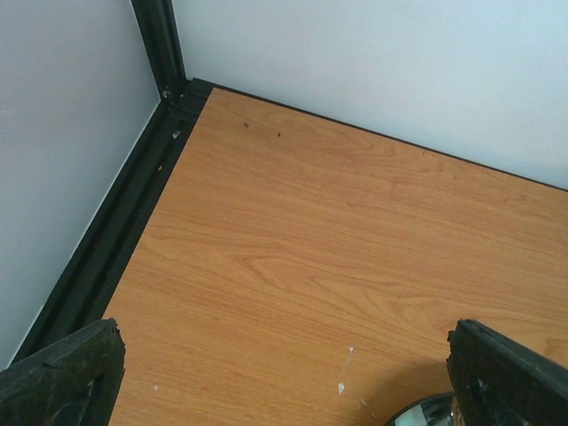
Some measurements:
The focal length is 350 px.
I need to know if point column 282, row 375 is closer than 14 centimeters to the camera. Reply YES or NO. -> NO.
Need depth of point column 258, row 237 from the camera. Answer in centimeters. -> Roughly 35.7 centimeters.
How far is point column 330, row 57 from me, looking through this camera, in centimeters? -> Roughly 36.3 centimeters.
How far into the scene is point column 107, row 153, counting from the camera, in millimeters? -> Roughly 383 millimeters.
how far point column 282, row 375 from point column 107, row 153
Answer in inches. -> Roughly 11.7 inches.
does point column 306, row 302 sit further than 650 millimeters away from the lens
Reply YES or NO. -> NO.
